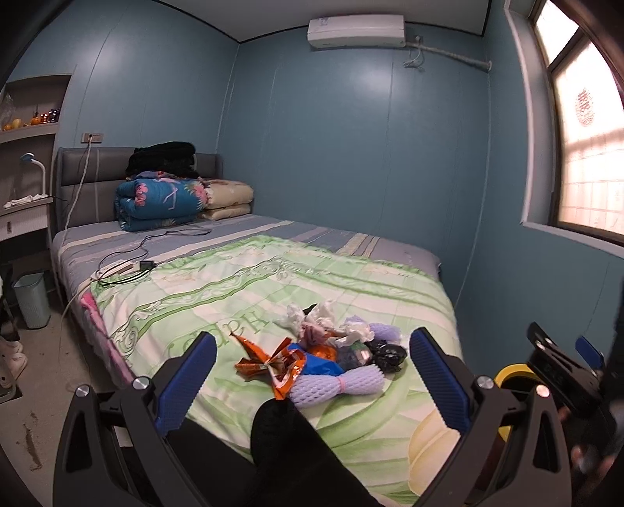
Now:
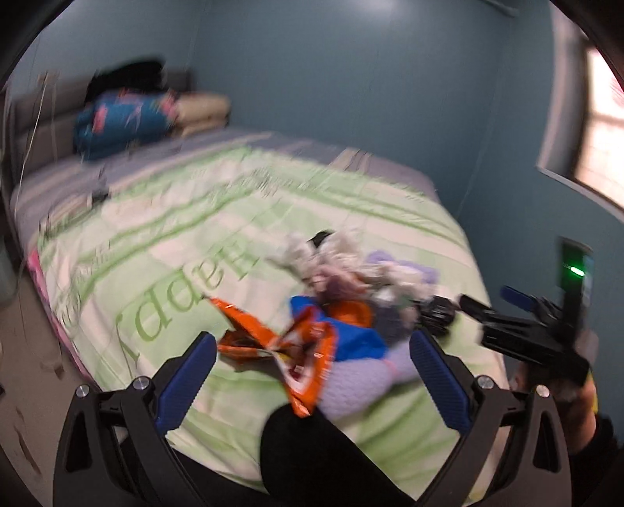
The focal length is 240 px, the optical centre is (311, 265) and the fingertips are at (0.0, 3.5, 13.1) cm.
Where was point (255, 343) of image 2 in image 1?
[258, 361]
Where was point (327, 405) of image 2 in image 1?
[295, 397]
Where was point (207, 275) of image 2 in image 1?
[233, 329]
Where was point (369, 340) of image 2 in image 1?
[332, 368]
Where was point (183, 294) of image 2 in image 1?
[216, 338]
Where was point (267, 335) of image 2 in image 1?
[266, 357]
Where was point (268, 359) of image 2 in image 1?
[266, 371]
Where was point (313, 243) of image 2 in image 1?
[305, 311]
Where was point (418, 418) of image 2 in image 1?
[363, 420]
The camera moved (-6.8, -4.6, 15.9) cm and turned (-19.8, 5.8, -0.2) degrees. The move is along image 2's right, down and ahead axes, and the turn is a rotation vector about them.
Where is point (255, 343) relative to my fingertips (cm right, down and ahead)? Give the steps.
Match in image 1: (258, 361)
Lens distortion: too large to triangulate
Depth by eye ≈ 20.7 cm
Right of the camera ≈ -5.2 cm
Down from the camera ≈ 7.2 cm
From the fingertips = (right, down, depth) − fingertips = (-5.2, 7.2, 20.7) − (0.0, 3.5, 13.1) = (-5.2, 3.7, 7.6) cm
Would the fingertips close on that exact spot? no
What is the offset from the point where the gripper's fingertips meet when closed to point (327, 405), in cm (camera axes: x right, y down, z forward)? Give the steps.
Match in image 1: (295, 397)
Lens distortion: significant, but it mostly cancels in the depth
Without the rotation = (295, 397) rotated by (19.8, -5.8, 0.2) degrees = (273, 304)
Parallax in y = 304 − 405 = -101 px
Pixels from centre = 304 − 265 = 39 px
Depth = (focal length × move down − pixels from centre × move ahead) ÷ parallax = (240 × (-4.6) − 39 × 15.9) ÷ (-101) = (-1104 − 620.1) ÷ (-101) = -1724.1 ÷ (-101) = 17.1 cm
Right of the camera ≈ 1.3 cm
Down from the camera ≈ 11.5 cm
From the fingertips = (right, down, depth) − fingertips = (1.3, 11.5, 17.1) − (0.0, 3.5, 13.1) = (1.3, 8.0, 4.0) cm
Would the fingertips close on that exact spot? no
